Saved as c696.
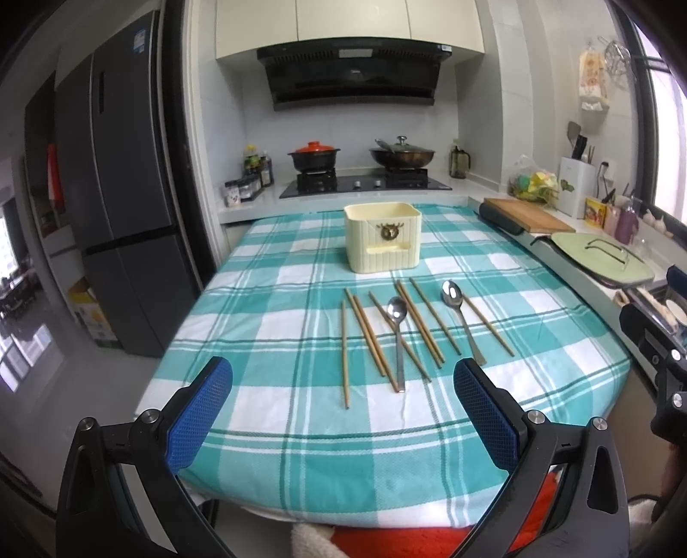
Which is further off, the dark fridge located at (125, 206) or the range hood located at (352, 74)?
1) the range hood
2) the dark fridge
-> 1)
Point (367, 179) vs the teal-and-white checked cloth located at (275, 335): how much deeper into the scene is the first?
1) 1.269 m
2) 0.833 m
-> 2)
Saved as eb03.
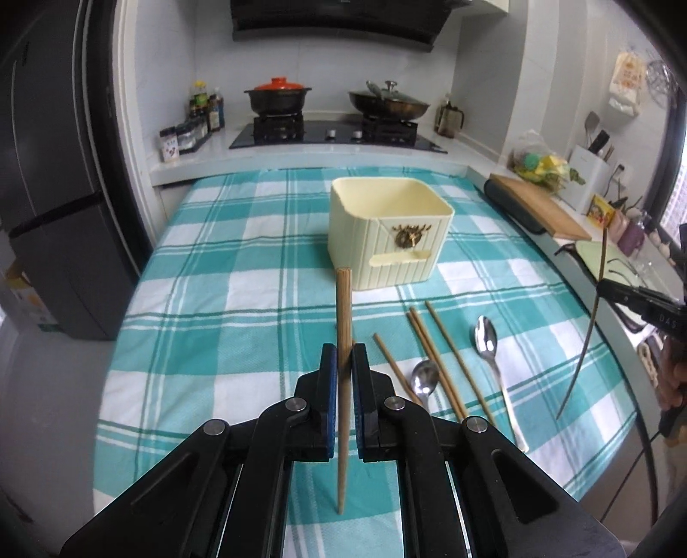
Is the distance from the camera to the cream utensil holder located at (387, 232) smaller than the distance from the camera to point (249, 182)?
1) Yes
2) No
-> 1)
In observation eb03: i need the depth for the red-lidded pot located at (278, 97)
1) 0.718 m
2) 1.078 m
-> 1)
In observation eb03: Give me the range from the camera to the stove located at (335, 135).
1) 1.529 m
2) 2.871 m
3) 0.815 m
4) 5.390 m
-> 3)
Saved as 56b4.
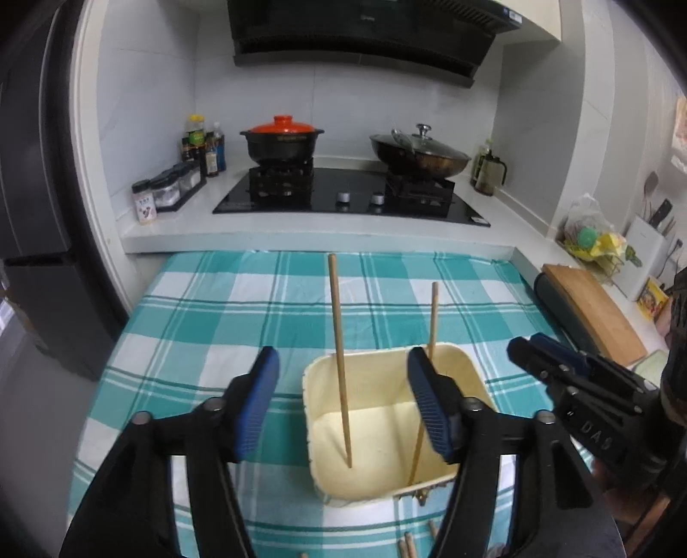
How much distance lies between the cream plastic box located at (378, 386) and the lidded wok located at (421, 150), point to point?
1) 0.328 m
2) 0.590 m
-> 2)
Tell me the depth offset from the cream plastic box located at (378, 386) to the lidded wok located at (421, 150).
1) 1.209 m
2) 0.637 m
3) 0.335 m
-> 3)
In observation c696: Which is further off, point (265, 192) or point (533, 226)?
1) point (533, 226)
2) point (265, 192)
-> 2)
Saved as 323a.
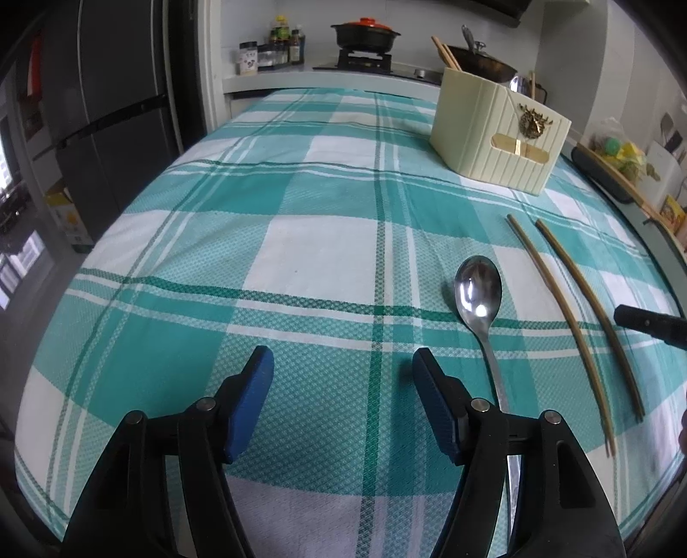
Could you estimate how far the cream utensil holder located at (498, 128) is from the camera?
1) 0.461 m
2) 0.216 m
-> 2)
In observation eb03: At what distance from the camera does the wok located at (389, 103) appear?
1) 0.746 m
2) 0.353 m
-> 1)
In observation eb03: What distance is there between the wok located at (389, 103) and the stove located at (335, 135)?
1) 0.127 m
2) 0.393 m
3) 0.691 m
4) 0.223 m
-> 4)
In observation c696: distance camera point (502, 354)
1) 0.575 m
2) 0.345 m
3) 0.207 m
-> 2)
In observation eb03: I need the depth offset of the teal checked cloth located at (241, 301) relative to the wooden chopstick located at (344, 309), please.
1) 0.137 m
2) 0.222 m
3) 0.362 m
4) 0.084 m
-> 2)
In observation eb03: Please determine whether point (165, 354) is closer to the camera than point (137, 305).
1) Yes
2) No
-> 1)
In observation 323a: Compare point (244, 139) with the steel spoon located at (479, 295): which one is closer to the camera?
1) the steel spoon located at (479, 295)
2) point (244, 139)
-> 1)
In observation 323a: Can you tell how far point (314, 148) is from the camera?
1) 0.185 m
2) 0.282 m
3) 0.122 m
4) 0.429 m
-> 2)
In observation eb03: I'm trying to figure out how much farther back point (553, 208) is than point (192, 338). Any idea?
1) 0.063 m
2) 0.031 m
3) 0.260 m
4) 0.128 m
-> 3)
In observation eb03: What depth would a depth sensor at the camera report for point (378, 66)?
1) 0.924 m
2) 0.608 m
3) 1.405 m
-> 1)
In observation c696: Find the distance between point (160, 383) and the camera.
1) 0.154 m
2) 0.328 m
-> 2)
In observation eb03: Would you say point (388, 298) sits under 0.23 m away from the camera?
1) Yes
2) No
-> 2)
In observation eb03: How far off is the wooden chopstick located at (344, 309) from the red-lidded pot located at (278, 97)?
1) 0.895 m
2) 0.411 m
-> 1)
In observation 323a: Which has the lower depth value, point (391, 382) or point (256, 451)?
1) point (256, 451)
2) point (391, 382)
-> 1)
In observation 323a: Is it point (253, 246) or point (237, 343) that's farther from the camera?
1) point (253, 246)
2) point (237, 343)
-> 1)
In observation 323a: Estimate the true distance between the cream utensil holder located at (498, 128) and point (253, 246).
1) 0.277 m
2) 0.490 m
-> 1)
